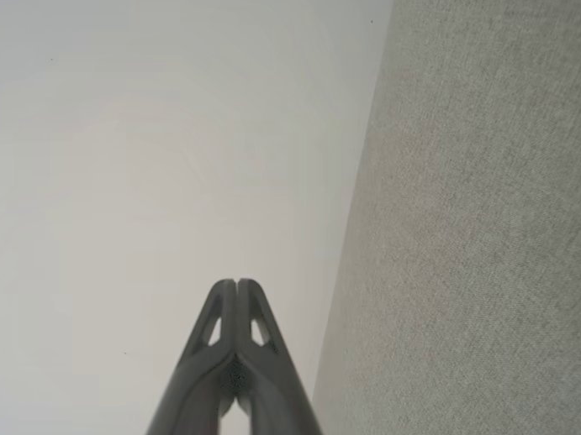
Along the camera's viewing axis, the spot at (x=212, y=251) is 673 millimetres out.
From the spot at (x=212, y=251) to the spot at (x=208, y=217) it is 61 millimetres.
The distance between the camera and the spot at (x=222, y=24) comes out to 554 millimetres.
